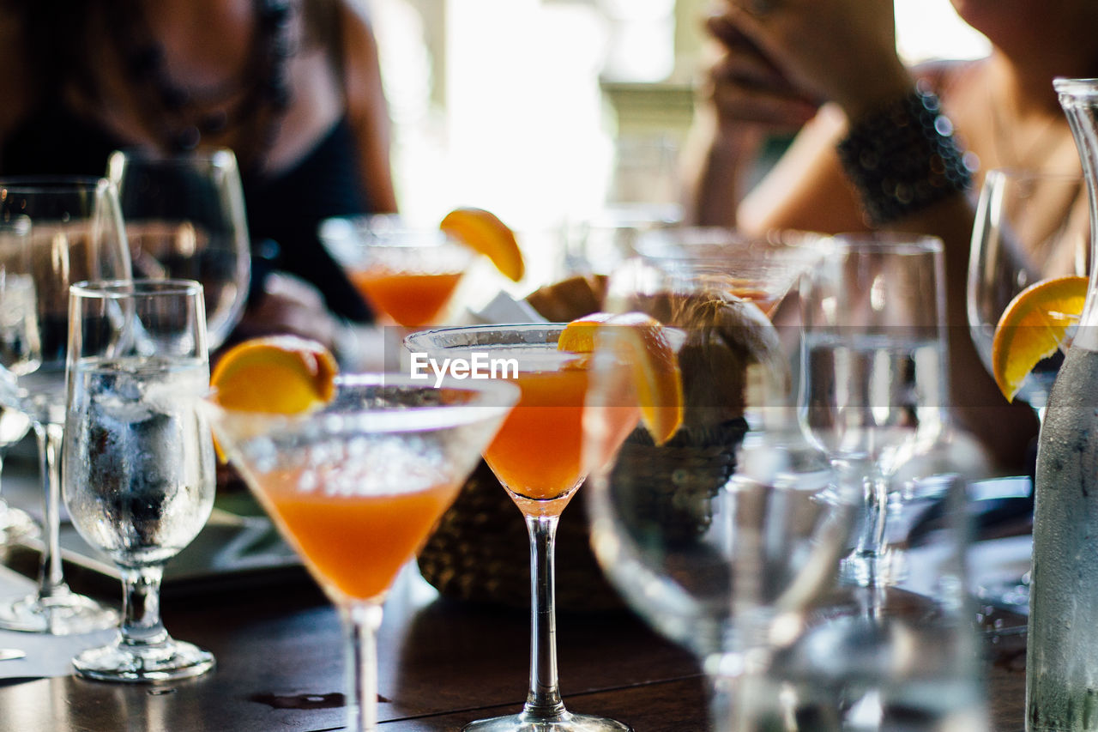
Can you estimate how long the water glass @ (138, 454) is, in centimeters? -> 17.2 cm
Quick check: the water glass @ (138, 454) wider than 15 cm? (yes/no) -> No
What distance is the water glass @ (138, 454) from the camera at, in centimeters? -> 78.4 cm
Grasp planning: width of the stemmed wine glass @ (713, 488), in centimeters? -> 8.3 cm
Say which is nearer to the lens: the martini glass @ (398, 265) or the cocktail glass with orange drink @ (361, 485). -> The cocktail glass with orange drink
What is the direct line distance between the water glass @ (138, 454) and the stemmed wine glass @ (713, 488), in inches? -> 11.6 in
